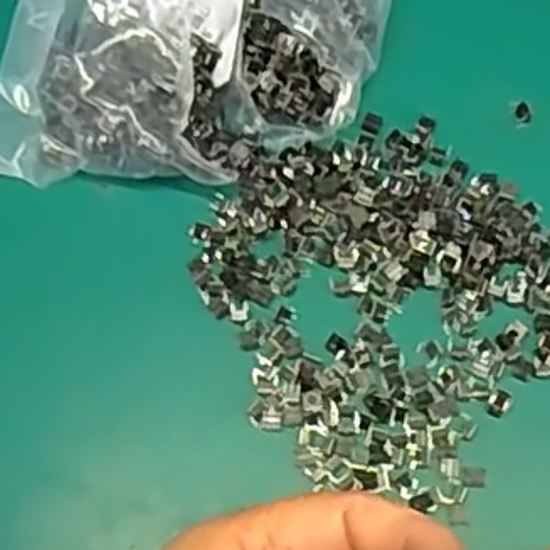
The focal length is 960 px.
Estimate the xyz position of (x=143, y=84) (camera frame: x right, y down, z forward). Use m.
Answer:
(-0.045, -0.065, 0.347)

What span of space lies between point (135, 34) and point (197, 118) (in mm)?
34

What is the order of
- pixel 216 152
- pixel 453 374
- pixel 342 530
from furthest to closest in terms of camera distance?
pixel 216 152, pixel 453 374, pixel 342 530

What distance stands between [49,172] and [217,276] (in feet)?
0.254

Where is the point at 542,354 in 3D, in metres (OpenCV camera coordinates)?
(0.091, 0.027, 0.319)

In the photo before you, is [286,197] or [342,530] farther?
[286,197]

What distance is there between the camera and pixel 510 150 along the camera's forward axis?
0.353 m

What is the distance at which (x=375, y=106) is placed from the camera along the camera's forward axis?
14.21 inches

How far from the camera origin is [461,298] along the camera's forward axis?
0.329 m

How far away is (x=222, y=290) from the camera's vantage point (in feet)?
1.111

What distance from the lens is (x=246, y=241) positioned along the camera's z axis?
1.130ft

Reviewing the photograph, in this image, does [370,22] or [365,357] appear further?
[370,22]

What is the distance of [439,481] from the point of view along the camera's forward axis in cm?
30.9

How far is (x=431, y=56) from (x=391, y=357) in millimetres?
120

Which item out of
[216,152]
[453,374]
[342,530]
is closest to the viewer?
[342,530]

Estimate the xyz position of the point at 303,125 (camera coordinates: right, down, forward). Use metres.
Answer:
(0.011, -0.054, 0.357)

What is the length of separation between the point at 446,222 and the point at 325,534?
0.140m

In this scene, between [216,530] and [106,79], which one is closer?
[216,530]

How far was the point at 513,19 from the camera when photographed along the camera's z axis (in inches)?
14.66

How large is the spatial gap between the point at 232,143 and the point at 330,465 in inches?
4.79

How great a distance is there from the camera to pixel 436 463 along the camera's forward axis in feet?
1.018

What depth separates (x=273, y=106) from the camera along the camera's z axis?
1.161 ft
